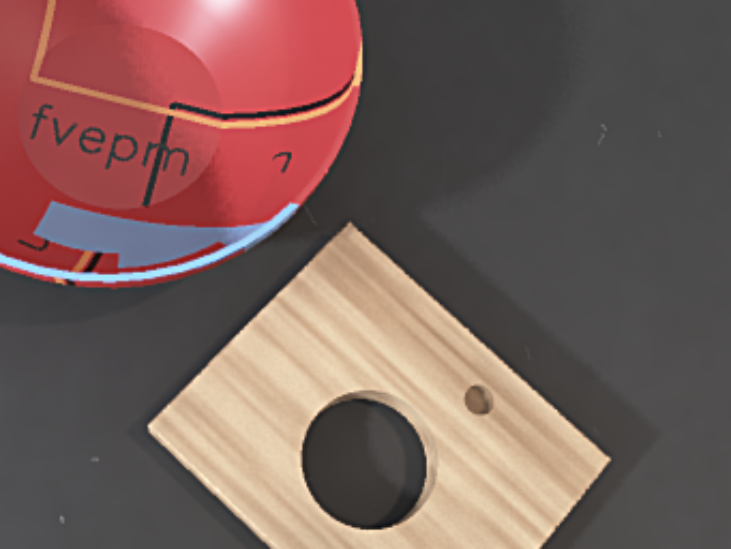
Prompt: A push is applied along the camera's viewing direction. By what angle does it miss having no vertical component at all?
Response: ~71°

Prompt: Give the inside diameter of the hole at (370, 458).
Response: ~3 centimeters

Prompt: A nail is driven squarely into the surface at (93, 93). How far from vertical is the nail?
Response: ~0°

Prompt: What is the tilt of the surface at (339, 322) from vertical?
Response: ~90°

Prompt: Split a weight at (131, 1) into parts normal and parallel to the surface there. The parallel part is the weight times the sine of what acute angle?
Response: ~33°

